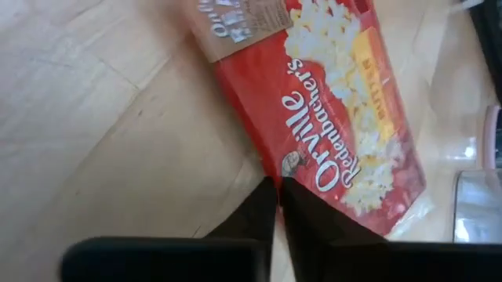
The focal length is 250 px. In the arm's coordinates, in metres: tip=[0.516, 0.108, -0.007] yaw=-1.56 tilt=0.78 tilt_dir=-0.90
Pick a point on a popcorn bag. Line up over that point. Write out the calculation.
Popcorn bag: at (333, 110)
Spot straight below the gripper: (276, 187)
Gap right in the picture ≈ 0.019 m
Gap up in the picture ≈ 0.034 m
Picture right, in the arm's axes = (cos(yaw), sin(yaw)) = (cos(-1.56), sin(-1.56)) = (0.011, -1.000)
Picture up, in the arm's axes = (-sin(yaw), cos(yaw)) = (1.000, 0.011)
Move = gap right · picture right + gap up · picture up = 0.019 · (0.011, -1.000) + 0.034 · (1.000, 0.011) = (0.034, -0.019) m
Target = tip + move = (0.516, 0.108) + (0.034, -0.019) = (0.550, 0.089) m
Distance to move = √(0.034² + (-0.019)²) = 0.039 m
Lined up to begin with (within 0.02 m)? 0.039 ≥ 0.02, so no
